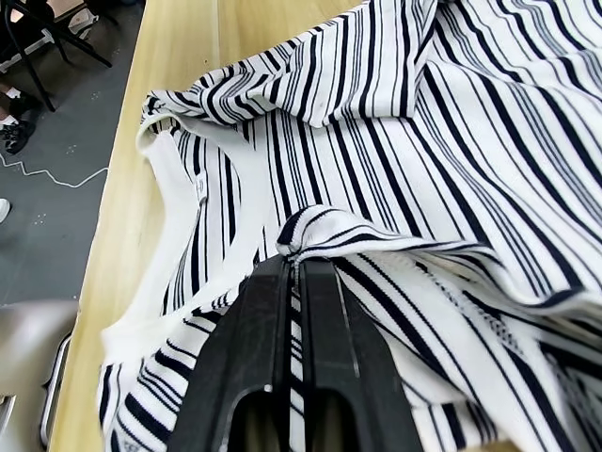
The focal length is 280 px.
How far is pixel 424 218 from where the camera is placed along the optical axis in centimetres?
11.6

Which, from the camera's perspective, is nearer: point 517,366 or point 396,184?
point 517,366

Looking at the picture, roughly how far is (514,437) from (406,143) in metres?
0.12

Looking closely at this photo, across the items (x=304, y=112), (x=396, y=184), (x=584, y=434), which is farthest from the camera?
(x=304, y=112)

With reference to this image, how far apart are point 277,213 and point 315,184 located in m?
0.03

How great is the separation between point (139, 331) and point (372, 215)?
0.396ft

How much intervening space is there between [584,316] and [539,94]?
96 mm

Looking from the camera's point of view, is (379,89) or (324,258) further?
(379,89)

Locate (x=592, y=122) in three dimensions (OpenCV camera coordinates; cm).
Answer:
(11.1, -4.5, 10.6)

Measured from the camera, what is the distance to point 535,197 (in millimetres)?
107

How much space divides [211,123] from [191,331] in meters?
0.14

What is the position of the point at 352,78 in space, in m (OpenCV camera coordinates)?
(0.030, -0.093, 0.163)

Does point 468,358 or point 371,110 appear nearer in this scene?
point 468,358

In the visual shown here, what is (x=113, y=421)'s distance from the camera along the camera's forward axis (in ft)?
0.39

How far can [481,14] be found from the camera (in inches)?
6.34

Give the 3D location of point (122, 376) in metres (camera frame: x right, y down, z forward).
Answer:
(-0.076, 0.058, 0.123)

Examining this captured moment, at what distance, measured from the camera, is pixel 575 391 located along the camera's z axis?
7.6 centimetres

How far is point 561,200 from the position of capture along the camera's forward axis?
10.4 centimetres

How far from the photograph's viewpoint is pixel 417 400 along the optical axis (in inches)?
3.42

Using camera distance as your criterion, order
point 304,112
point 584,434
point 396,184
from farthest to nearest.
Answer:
point 304,112 > point 396,184 > point 584,434

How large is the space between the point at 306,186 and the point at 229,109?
0.08m

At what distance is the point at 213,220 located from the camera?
0.16 meters

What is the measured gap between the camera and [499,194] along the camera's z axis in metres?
0.11
